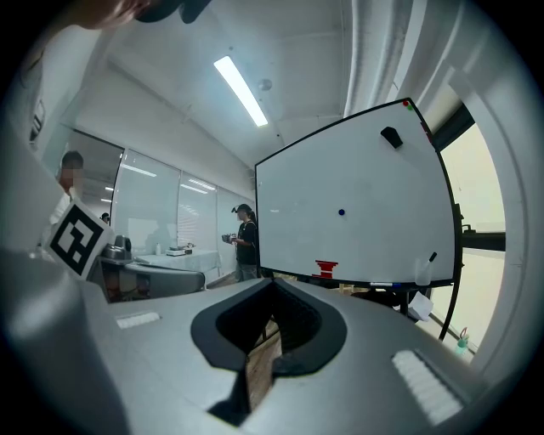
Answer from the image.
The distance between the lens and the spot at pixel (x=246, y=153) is 3.2 m.
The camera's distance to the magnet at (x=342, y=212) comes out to 0.6 m.
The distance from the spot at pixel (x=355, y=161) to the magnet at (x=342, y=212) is 0.3 m.
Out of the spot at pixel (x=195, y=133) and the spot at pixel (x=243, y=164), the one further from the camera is the spot at pixel (x=243, y=164).
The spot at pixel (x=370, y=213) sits 0.5 m from the camera.
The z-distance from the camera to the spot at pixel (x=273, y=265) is 0.9 m.
